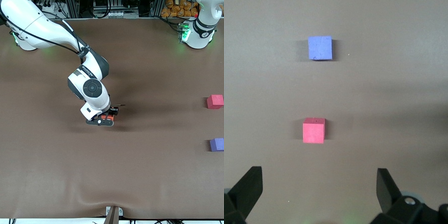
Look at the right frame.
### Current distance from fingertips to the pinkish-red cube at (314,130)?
Roughly 398 millimeters

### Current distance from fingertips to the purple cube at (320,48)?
Roughly 411 millimeters

